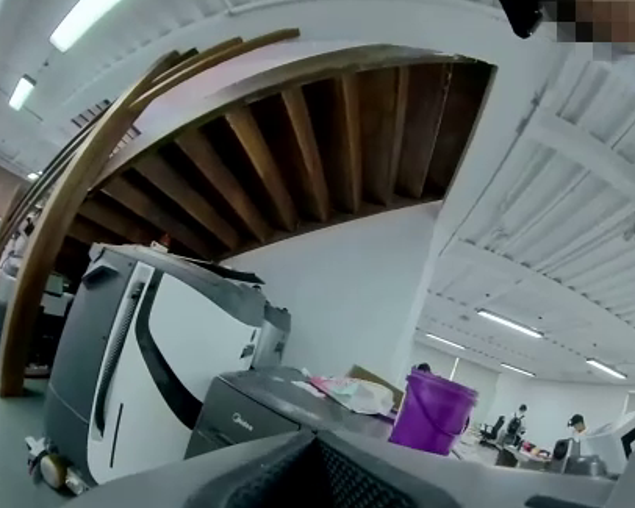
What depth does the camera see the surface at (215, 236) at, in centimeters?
185.0 cm.
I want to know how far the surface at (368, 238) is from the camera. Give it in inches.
75.0 in.
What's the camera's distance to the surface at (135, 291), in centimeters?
61.0 cm.
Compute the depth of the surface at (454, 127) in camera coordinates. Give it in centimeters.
140.4 cm.
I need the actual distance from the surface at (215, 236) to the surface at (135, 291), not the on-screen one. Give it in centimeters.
129.2 cm.
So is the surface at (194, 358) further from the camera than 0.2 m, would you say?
Yep.
